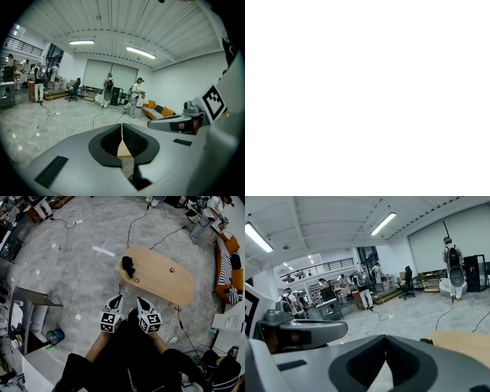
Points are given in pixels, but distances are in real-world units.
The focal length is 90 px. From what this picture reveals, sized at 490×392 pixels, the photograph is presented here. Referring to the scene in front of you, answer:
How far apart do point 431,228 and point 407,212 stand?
1.185 meters

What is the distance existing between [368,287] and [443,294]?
250.4cm

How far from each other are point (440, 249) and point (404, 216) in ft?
5.740

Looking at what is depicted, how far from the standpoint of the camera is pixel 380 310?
283.2 centimetres

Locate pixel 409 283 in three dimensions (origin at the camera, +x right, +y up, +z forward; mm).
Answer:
(1423, 361, 2816)

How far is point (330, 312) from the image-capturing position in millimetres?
3245

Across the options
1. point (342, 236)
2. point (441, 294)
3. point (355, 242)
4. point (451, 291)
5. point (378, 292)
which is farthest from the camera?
point (378, 292)

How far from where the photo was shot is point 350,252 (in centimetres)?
572.8

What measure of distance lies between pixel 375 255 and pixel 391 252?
126.3 centimetres

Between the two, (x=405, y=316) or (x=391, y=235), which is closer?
(x=405, y=316)

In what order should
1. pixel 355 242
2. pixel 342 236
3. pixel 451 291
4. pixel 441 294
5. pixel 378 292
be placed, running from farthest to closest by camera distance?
pixel 378 292 → pixel 355 242 → pixel 342 236 → pixel 441 294 → pixel 451 291

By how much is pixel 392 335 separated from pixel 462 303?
178.3 cm

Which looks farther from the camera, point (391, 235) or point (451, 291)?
point (391, 235)

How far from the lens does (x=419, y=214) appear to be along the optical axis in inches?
84.60

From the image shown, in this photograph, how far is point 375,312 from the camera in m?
2.779

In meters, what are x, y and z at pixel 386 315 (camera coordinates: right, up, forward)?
(0.495, -0.586, 2.329)

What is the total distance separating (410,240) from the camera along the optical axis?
3336mm

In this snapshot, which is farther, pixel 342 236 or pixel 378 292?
pixel 378 292

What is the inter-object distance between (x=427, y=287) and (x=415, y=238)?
2.186 m

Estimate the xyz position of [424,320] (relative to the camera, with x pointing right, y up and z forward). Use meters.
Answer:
(1.087, -0.535, 1.455)

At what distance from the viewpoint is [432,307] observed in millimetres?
1756

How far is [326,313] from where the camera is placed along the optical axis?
10.532ft

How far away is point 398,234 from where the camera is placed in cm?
354.5
